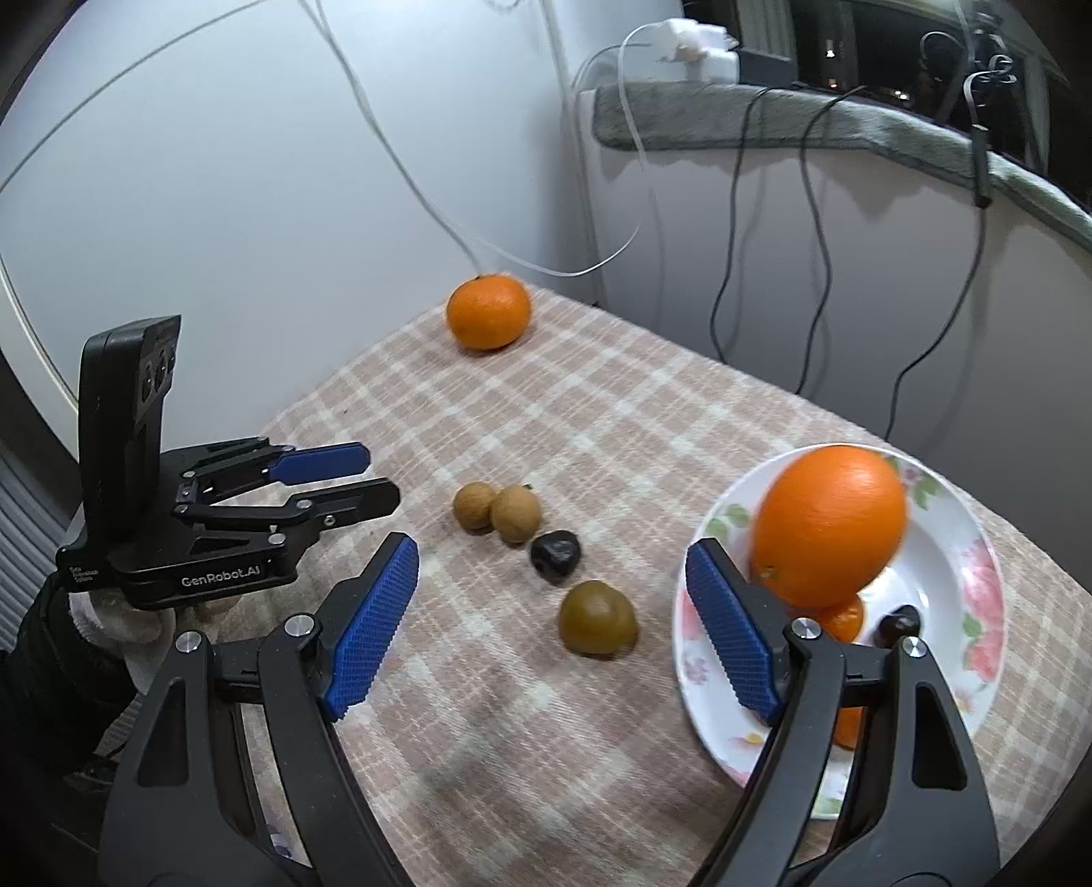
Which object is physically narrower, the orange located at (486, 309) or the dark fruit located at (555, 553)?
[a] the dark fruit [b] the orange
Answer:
a
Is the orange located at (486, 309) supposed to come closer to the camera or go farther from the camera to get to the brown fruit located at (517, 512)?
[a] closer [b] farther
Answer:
a
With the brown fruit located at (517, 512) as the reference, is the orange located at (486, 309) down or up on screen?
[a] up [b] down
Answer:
a
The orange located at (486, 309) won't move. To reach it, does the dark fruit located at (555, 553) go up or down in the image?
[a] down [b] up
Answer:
b
